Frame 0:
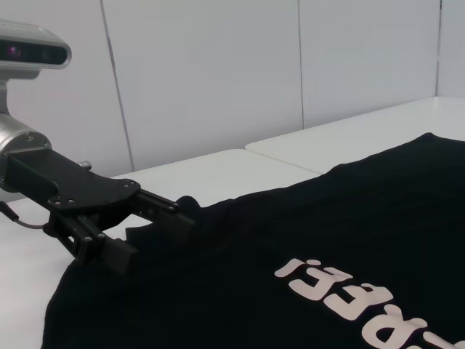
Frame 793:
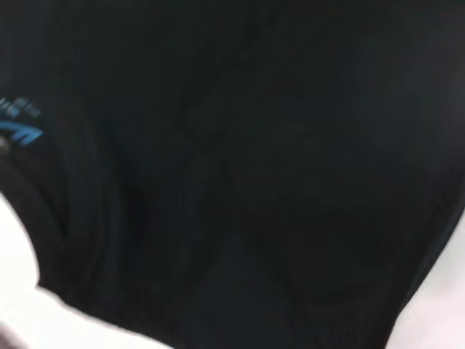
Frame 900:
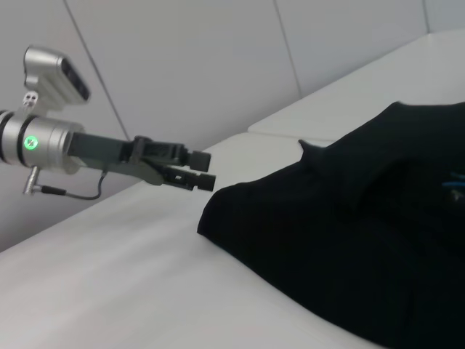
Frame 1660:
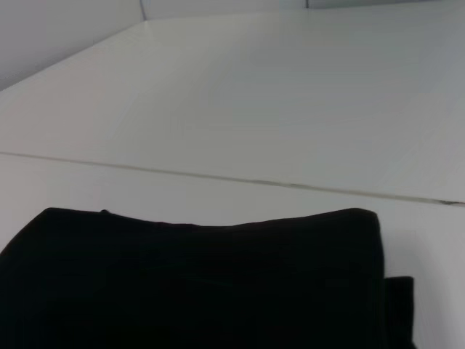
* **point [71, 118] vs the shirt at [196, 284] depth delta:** 0.323 m.
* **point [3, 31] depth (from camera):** 0.782 m.
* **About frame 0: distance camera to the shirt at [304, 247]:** 0.453 m.
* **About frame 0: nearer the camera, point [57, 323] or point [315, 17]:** Point [57, 323].
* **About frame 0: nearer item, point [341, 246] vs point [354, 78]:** Point [341, 246].
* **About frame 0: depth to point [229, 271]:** 0.421 m.
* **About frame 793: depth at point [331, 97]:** 0.217 m.
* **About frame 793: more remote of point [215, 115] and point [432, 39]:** Point [215, 115].
